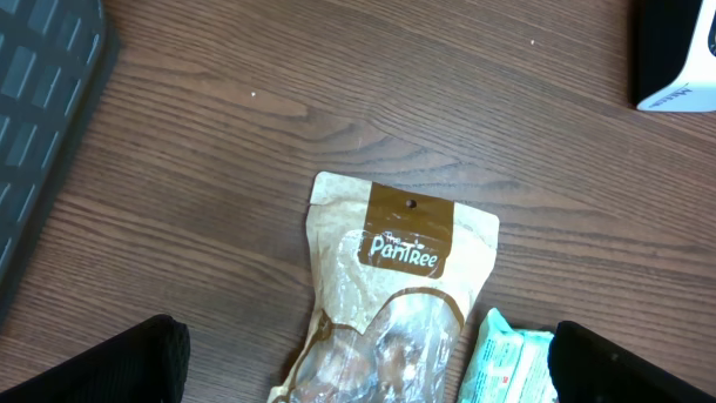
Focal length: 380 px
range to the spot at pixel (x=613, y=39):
33.2 centimeters
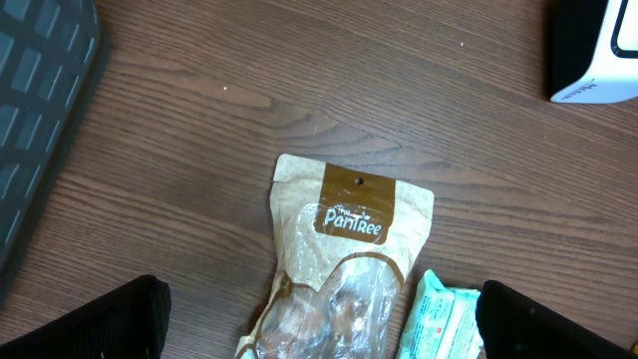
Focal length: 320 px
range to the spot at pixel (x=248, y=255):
29.9 centimeters
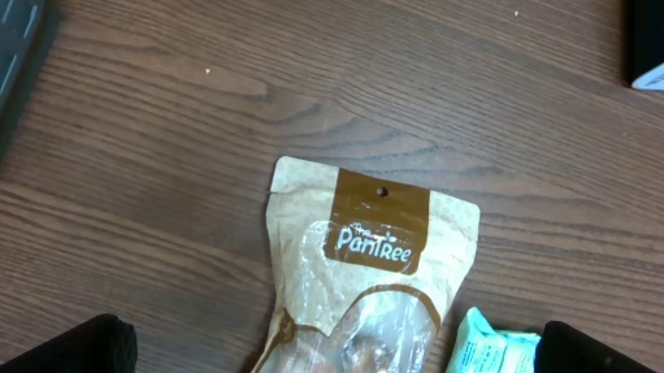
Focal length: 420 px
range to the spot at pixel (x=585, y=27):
33.6 centimeters
